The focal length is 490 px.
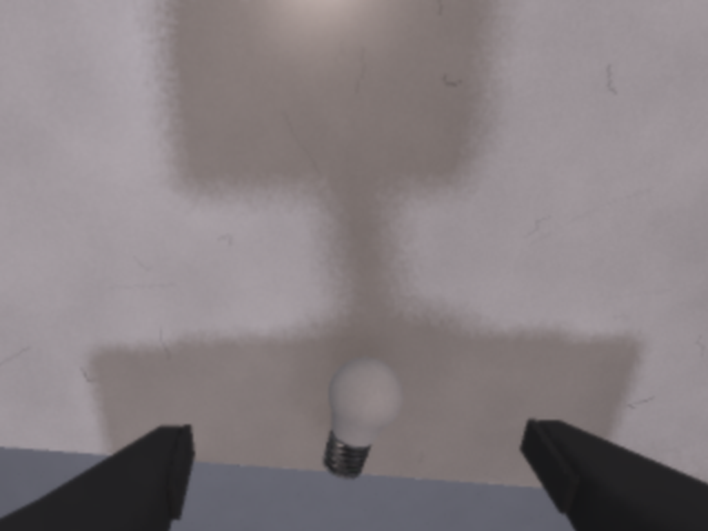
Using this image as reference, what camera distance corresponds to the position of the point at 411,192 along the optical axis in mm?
123

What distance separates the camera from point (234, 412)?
0.136 m

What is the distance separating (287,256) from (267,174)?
20 millimetres

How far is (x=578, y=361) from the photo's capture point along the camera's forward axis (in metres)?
0.147

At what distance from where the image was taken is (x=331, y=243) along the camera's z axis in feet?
0.406

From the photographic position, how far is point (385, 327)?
0.134m

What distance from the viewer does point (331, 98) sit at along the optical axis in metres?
0.113

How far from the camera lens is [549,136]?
0.124m

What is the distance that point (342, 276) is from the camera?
0.127 metres

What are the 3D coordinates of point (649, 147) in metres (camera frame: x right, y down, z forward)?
(0.067, -0.026, 0.129)

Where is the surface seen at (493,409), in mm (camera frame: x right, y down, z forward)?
(40, 43, 149)

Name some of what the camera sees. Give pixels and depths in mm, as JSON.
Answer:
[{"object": "bulb", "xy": [358, 412], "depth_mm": 119}]
